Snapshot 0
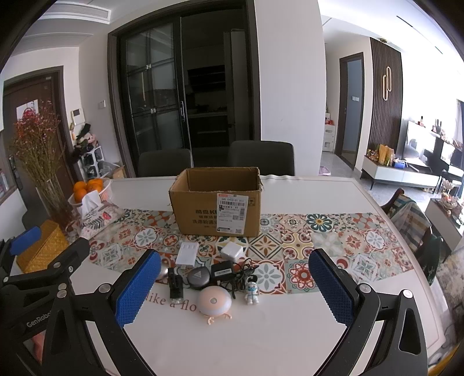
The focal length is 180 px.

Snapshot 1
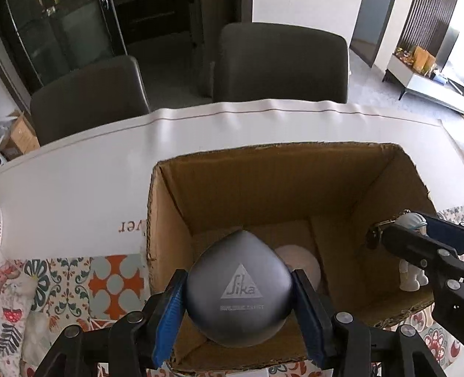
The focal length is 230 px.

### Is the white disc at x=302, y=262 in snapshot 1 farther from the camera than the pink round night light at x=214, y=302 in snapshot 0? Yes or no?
no

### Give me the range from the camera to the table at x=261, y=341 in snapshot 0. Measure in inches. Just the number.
10.0

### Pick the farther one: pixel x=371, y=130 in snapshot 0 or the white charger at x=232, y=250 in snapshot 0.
pixel x=371, y=130 in snapshot 0

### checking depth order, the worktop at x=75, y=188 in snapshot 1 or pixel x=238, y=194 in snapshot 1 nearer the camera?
pixel x=238, y=194 in snapshot 1

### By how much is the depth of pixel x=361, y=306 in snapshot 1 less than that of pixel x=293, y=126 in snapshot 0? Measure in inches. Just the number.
48.4

